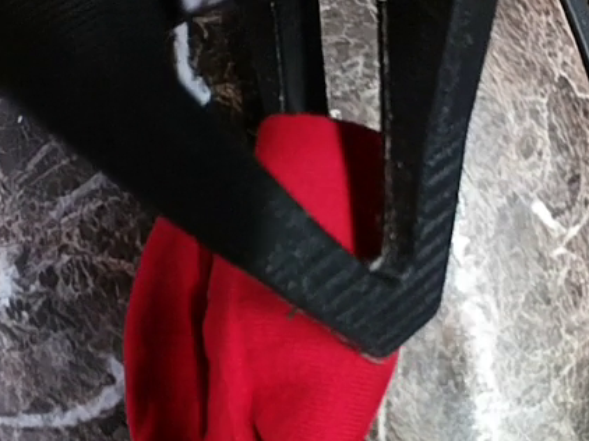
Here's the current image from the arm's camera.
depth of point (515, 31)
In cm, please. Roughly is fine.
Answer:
Roughly 12 cm
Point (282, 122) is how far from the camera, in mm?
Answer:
Roughly 86 mm
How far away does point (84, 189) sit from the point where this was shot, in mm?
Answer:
Roughly 115 mm
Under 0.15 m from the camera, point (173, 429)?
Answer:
Yes
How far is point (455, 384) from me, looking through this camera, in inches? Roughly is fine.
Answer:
Roughly 4 in
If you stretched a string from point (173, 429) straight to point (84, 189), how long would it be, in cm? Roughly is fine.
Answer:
Roughly 6 cm
